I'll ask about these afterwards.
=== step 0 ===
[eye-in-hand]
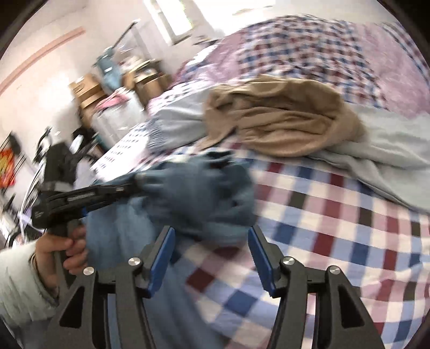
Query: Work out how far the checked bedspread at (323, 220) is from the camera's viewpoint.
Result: The z-distance from the camera to the checked bedspread at (323, 220) is 16.1 cm.
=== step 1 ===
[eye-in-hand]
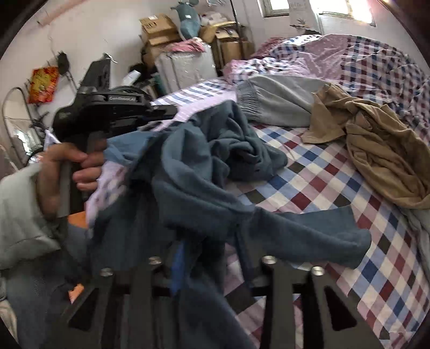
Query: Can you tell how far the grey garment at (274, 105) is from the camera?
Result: The photo places the grey garment at (274, 105) at a depth of 34.8 cm.
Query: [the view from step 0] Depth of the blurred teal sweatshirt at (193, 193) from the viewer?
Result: The blurred teal sweatshirt at (193, 193) sits 16.9 cm from the camera.
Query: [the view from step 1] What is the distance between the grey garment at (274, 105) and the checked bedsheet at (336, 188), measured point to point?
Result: Measured point to point, the grey garment at (274, 105) and the checked bedsheet at (336, 188) are 25.1 cm apart.
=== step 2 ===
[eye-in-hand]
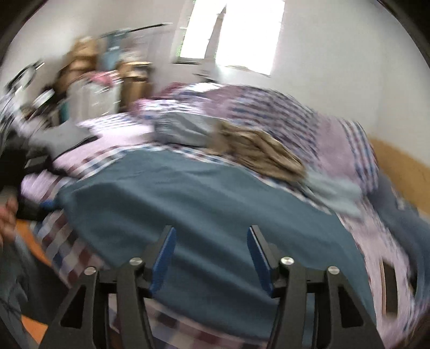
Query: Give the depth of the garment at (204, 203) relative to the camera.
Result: The range from the camera to the garment at (204, 203) is 27.0 cm.
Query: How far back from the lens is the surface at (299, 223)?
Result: Relative to the camera, the surface at (299, 223) sits at a depth of 28.6 cm.
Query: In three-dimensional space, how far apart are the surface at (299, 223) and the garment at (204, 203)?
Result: The real-world distance between the surface at (299, 223) and the garment at (204, 203) is approximately 18.9 cm.
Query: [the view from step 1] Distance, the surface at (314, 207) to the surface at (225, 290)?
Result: The distance separating the surface at (314, 207) and the surface at (225, 290) is roughly 15.7 cm.
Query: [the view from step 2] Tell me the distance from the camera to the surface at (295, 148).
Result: The surface at (295, 148) lies at roughly 76.0 cm from the camera.
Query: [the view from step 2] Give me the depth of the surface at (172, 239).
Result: The surface at (172, 239) is at a depth of 10.2 cm.
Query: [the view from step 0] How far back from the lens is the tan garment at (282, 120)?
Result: Measured from the camera, the tan garment at (282, 120) is 25.1 cm away.
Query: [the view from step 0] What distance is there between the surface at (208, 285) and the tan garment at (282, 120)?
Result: The distance from the surface at (208, 285) to the tan garment at (282, 120) is 27.1 cm.
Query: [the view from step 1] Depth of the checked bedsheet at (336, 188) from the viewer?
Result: Judging by eye, the checked bedsheet at (336, 188) is 20.4 cm from the camera.
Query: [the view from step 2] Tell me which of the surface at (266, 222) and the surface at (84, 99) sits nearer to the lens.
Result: Of the surface at (266, 222) and the surface at (84, 99), the shallower in depth is the surface at (266, 222).
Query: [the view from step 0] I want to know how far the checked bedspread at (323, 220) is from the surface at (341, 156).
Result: Measured in 3D, the distance from the checked bedspread at (323, 220) to the surface at (341, 156) is 11.2 cm.
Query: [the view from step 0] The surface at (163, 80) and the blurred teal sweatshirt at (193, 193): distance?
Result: Measured point to point, the surface at (163, 80) and the blurred teal sweatshirt at (193, 193) are 156.9 cm apart.
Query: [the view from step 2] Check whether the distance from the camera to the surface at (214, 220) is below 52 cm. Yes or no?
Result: yes
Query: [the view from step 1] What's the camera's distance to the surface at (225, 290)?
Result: The surface at (225, 290) sits 14.4 cm from the camera.
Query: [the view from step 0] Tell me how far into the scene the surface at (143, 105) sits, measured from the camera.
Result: The scene depth at the surface at (143, 105) is 132.8 cm.
